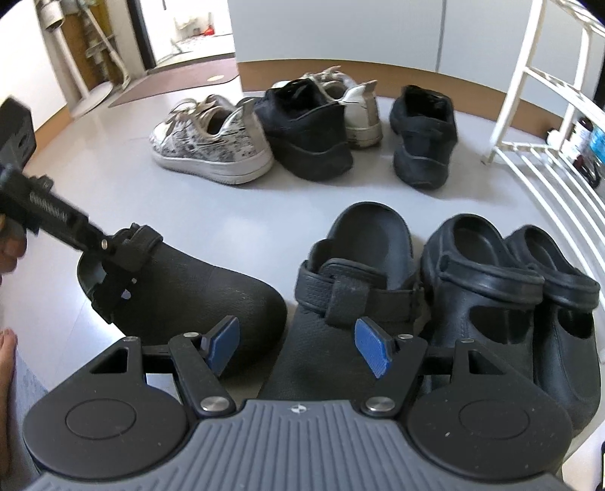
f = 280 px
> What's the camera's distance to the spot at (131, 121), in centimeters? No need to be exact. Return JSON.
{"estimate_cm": 65}
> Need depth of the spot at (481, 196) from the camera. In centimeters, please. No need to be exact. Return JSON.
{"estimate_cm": 37}
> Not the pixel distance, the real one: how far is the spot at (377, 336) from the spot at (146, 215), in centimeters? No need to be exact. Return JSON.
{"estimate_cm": 41}
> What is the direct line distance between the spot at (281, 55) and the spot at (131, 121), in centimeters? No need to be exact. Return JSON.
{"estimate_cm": 47}
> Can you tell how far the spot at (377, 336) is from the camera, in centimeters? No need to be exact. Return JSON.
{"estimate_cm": 10}
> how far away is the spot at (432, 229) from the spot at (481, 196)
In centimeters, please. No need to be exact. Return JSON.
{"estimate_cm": 13}
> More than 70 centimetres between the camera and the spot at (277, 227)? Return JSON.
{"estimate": false}
